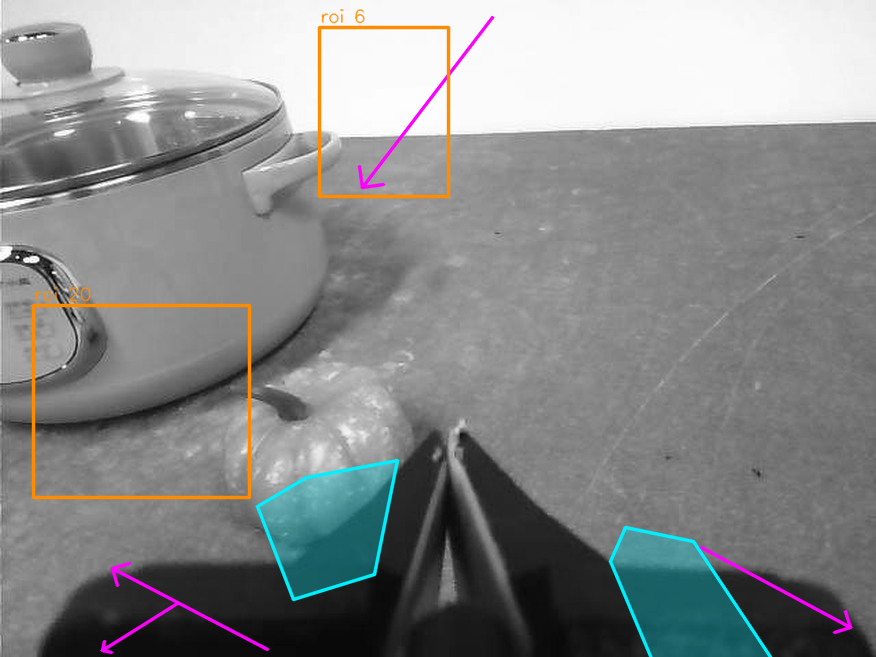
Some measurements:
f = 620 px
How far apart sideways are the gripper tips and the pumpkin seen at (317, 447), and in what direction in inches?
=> left: 2.0
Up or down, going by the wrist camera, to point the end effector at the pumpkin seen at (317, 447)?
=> down
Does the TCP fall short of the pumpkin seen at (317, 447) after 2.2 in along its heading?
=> yes
